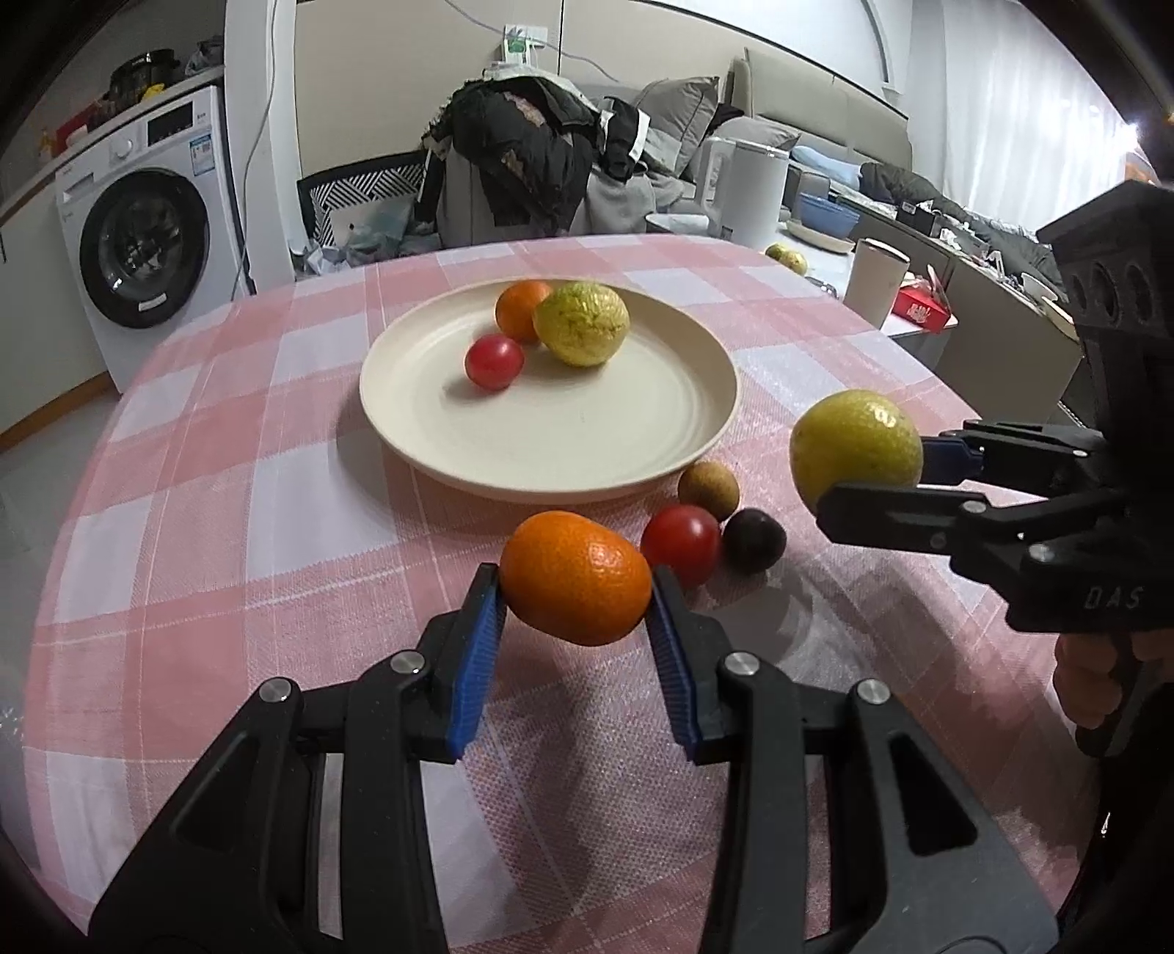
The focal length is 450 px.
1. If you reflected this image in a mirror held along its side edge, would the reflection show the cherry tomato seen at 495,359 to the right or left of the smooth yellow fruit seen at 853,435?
right
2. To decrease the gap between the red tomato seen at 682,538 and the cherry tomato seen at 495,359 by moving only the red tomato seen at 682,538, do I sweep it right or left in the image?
left
